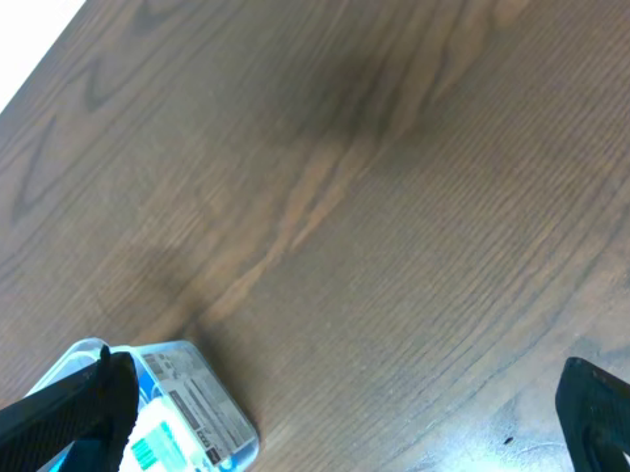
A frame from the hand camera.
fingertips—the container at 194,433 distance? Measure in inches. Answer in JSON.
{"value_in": 8.9}
